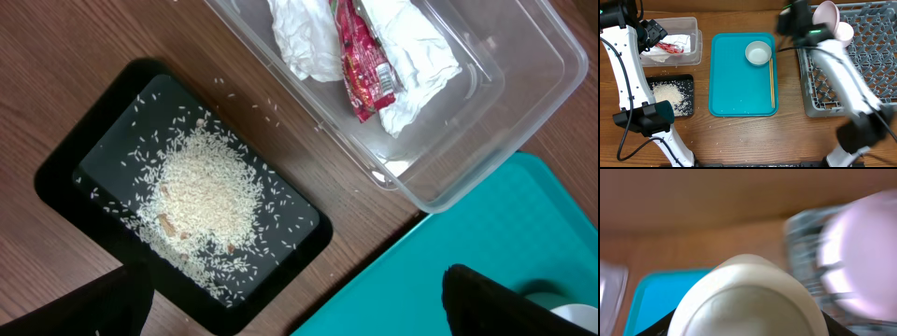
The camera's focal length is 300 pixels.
(1) With respect to the gripper, is the crumpled white napkin at x=415, y=56 located on the left or on the right?
Solution: Right.
(2) With respect to the gripper, is the black tray at x=56, y=176 located on the left or on the right?
Solution: Left.
(3) With respect to the gripper, is the teal tray at x=495, y=233 located on the left or on the right?
Solution: Right.
(4) With respect to the gripper, is the red wrapper at x=364, y=65 located on the left or on the right?
Solution: Right.
(5) Where does the red wrapper at x=364, y=65 lie vertically with respect to the gripper's line of approach, according to the wrist camera?
Solution: Up by 3.0 centimeters.
(6) To aim at the crumpled white napkin at x=415, y=56, must I shift up or down in what my camera sees?
Solution: Up.
(7) How far should I advance the hand so its fingertips are level with the teal tray at x=495, y=233?
Solution: Approx. 23.7 centimeters.
